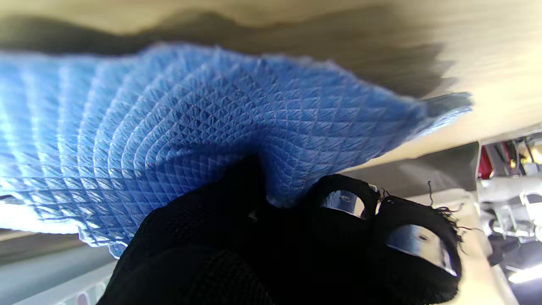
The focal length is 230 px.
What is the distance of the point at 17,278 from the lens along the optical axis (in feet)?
0.501

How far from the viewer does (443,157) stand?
0.524m

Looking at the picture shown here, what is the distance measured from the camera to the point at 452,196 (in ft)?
1.685

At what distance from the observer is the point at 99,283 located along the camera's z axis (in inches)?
7.98

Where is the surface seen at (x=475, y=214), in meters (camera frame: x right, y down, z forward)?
(0.463, 0.124, 0.499)

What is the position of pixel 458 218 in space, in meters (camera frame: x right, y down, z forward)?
(0.431, 0.134, 0.506)

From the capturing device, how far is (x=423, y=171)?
1.745ft

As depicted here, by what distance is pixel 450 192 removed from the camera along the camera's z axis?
515 millimetres

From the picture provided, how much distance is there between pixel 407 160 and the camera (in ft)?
1.769

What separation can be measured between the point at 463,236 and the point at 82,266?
0.667 meters

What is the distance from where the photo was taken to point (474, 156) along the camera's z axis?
0.508m

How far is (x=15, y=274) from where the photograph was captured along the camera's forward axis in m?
0.154

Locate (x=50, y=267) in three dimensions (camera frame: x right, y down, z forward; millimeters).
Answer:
(-167, 86, 178)
